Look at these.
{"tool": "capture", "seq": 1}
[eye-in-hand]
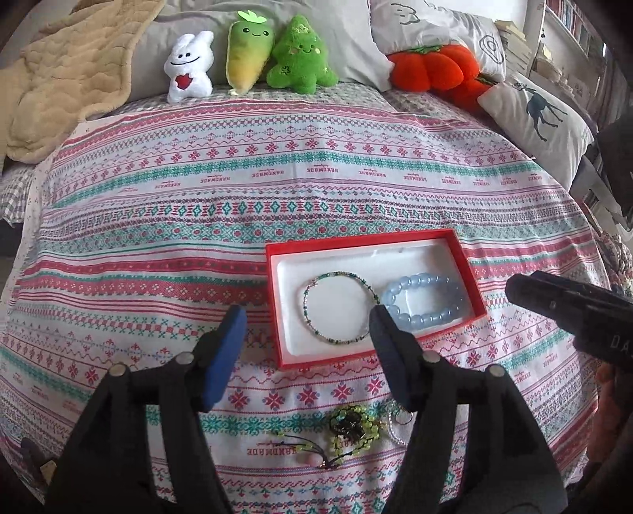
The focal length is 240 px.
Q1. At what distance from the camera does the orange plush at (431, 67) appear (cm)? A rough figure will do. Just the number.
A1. 49

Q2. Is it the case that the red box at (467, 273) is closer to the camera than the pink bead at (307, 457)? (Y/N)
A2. N.

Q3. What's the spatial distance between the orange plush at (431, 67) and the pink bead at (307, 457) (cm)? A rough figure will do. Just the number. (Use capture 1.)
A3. 85

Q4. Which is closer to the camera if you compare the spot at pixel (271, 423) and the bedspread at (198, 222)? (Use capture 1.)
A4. spot at pixel (271, 423)

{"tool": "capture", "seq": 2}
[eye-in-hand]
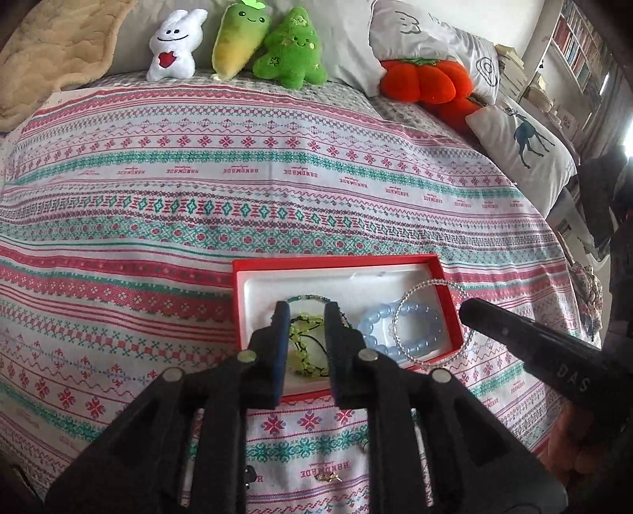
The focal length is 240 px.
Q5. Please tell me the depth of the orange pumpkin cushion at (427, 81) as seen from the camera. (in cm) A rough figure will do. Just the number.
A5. 51

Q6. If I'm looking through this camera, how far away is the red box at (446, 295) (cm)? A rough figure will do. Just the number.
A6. 19

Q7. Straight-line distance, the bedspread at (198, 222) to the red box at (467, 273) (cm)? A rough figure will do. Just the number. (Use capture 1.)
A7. 28

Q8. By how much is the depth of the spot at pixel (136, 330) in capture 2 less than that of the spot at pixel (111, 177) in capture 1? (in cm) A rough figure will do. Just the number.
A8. 13

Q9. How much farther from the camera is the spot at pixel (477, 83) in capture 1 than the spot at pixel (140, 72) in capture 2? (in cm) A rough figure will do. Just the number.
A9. 13

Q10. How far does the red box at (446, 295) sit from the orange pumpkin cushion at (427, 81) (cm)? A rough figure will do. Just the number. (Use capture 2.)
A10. 65

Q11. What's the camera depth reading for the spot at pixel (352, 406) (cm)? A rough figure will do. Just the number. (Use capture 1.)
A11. 17

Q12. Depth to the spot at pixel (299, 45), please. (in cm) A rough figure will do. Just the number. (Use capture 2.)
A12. 37

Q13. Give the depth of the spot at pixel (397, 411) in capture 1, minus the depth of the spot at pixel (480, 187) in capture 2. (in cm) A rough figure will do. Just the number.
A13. -19

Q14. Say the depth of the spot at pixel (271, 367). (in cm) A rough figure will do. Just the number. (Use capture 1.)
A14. 19

